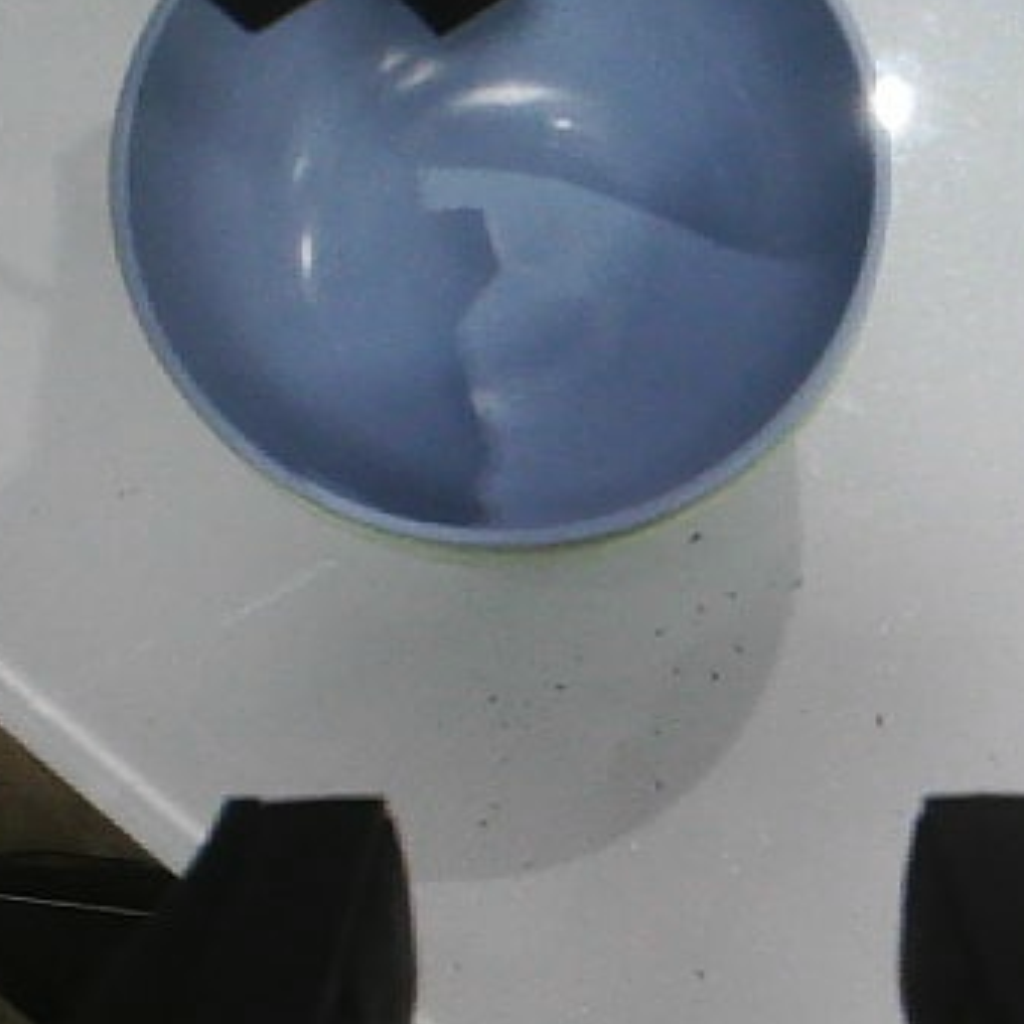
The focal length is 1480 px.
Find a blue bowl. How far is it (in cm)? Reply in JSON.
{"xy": [499, 285], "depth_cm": 31.8}
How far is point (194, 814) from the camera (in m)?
0.31
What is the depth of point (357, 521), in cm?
25.0
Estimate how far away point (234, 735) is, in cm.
31.1
